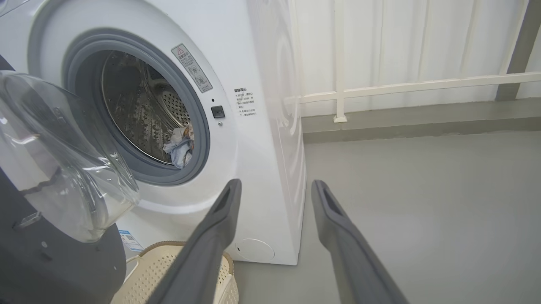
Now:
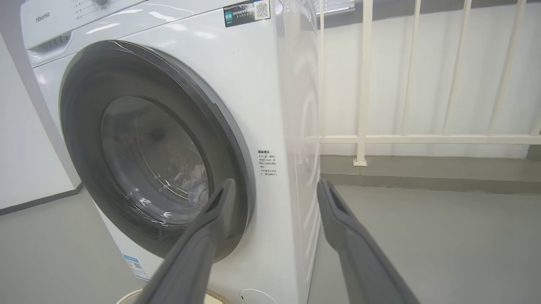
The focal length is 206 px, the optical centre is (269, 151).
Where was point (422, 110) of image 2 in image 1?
[397, 59]
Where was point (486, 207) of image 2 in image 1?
[459, 147]
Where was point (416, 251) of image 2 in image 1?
[397, 190]
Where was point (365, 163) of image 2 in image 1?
[345, 118]
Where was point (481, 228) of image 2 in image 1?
[455, 164]
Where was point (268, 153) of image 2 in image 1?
[244, 90]
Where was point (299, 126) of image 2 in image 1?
[275, 66]
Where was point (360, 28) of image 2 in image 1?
out of view
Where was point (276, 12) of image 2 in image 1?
out of view
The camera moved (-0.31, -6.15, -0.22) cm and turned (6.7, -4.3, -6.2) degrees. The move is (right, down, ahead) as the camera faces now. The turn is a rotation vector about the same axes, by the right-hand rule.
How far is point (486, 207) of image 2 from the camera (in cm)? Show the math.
Match in image 1: (459, 147)
Lens distortion: too large to triangulate
Depth ≈ 81.0 cm
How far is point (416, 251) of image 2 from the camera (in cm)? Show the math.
Match in image 1: (397, 190)
Lens distortion: too large to triangulate
Depth ≈ 68.5 cm
